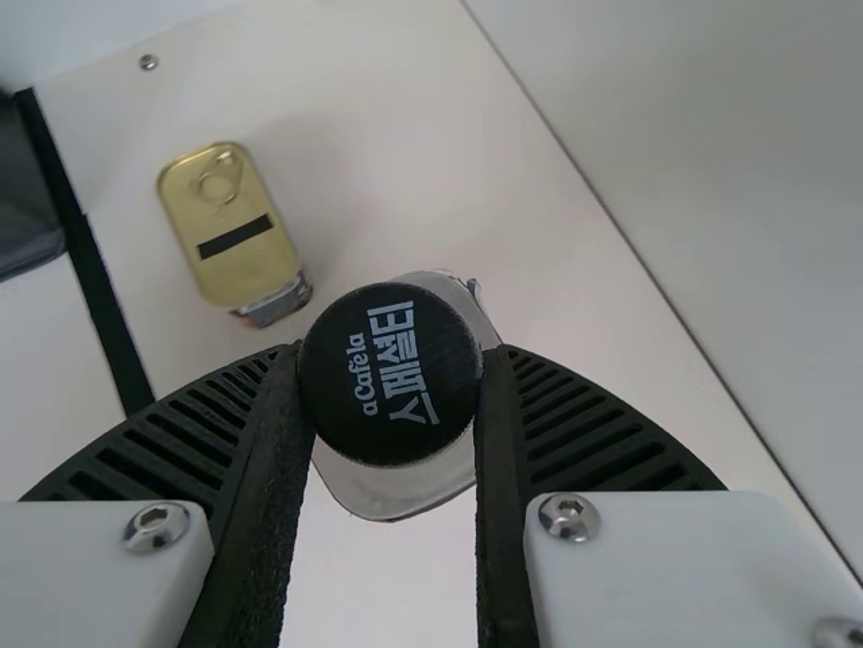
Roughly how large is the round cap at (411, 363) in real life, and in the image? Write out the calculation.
Actual size ~ 3.7 cm
Edge pixels: (309, 415), (471, 334)
Size in the image = sqrt((471 - 309)**2 + (415 - 334)**2) = 181 px
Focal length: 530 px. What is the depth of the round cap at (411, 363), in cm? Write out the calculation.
Distance from the camera = focal length * actual size / size in the image = 530 * 3.7 / 181 = 10.8 cm
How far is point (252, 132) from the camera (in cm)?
35.7
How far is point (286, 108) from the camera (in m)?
0.362
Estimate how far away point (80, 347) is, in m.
0.316
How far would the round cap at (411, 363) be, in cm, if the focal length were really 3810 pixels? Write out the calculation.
Distance from the camera = focal length * actual size / size in the image = 3810 * 3.7 / 181 = 77.9 cm
